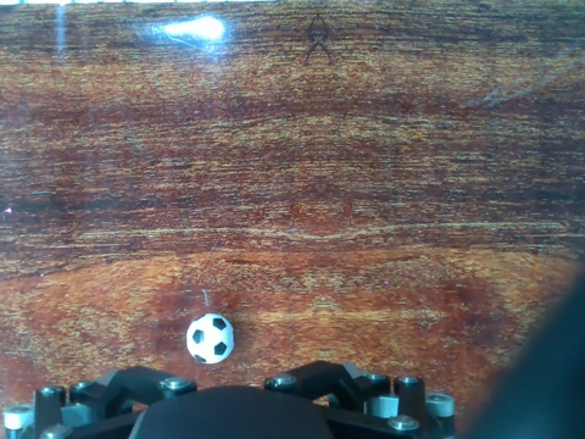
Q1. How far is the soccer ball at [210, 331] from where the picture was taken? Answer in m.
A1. 0.392 meters

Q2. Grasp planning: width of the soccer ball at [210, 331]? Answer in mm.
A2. 33 millimeters

